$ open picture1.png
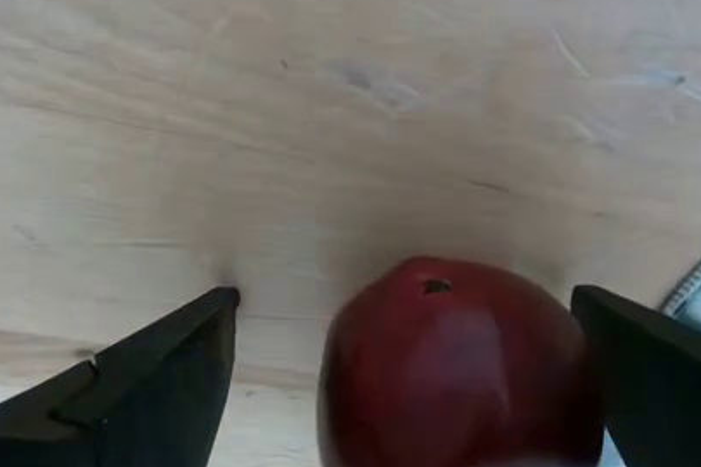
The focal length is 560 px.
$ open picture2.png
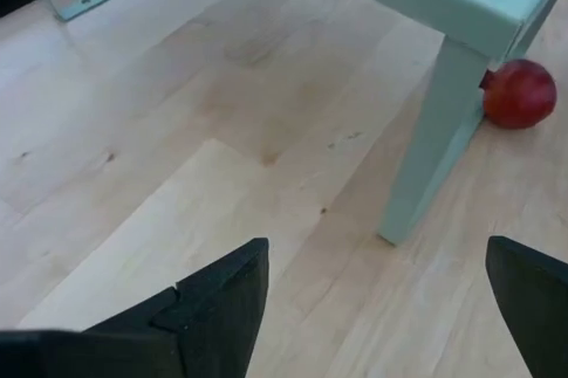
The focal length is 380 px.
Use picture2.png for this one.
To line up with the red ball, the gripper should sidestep right.
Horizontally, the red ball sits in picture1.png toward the right.
